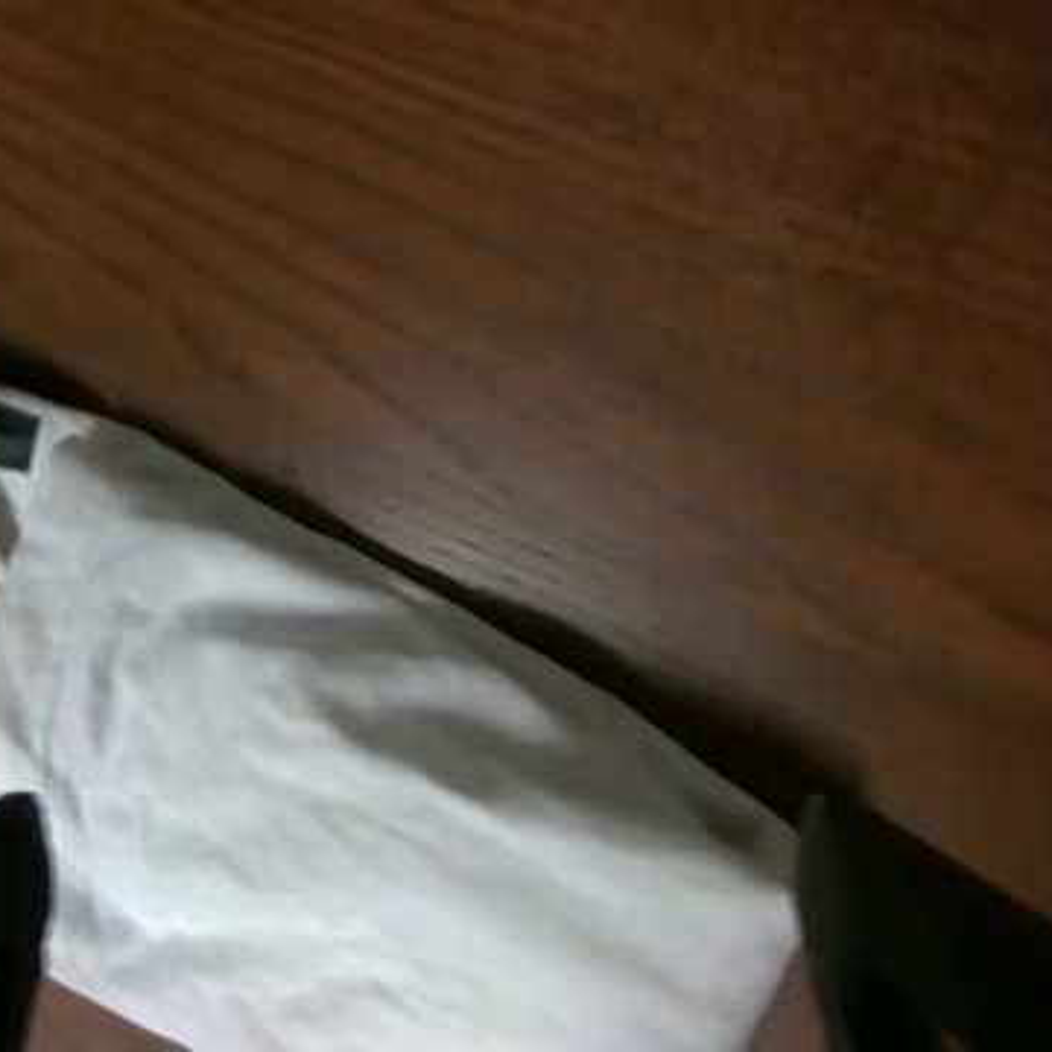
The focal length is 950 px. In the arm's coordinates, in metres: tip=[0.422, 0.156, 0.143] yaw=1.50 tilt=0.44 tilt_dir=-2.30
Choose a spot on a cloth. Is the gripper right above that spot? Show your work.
Cloth: at (398, 851)
Going straight down, the gripper lands at: (636, 570)
Gap right in the image ≈ -0.055 m
Gap up in the image ≈ -0.075 m
Image right, in the arm's axes = (cos(yaw), sin(yaw)) = (cos(1.50), sin(1.50)) = (0.071, 0.997)
Image up, in the arm's axes = (-sin(yaw), cos(yaw)) = (-0.997, 0.071)
Move = gap right * image right + gap up * image up = -0.055 * (0.071, 0.997) + (-0.075) * (-0.997, 0.071) = (0.071, -0.060) m
Target = tip + move = (0.422, 0.156) + (0.071, -0.060) = (0.493, 0.096) m
Distance to move = sqrt(0.071^2 + (-0.060)^2) = 0.093 m
Lined up (within 0.02 m)? 0.093 >= 0.02, so no
